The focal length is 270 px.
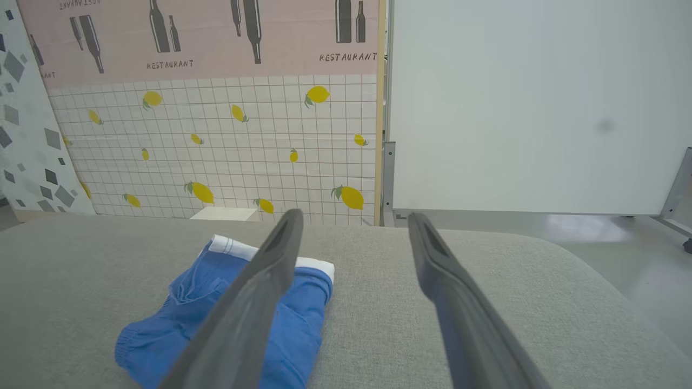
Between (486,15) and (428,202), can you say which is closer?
(486,15)

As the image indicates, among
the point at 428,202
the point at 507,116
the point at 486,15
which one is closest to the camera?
the point at 486,15

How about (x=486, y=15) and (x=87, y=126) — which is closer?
(x=486, y=15)

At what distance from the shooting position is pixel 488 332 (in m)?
0.061

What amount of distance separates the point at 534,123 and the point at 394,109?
52.2 centimetres

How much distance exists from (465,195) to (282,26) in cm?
92.4

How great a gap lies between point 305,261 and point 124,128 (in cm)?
111.2

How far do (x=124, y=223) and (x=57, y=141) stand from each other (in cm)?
99.8

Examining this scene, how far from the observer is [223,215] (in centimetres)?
100.9

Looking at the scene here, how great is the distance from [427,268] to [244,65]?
94.9 centimetres

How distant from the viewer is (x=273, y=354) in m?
0.191

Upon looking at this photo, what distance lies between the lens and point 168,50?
862 millimetres

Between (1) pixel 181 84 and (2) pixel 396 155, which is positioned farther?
(2) pixel 396 155

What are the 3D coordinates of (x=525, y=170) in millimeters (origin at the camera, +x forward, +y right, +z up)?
(1051, 719, 90)

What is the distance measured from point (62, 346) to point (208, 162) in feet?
2.763

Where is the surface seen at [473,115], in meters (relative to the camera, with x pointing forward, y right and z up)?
(1.002, 0.486, 0.291)

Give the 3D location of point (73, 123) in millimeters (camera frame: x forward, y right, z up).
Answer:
(1017, -1074, 275)

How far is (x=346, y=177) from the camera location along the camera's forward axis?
0.958 meters

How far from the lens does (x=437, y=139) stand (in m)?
1.054

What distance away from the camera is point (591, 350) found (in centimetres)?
23.6

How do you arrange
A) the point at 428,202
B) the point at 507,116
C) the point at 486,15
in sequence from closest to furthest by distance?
the point at 486,15 < the point at 507,116 < the point at 428,202

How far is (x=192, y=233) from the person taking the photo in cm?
45.2

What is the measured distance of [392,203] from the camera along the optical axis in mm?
1184
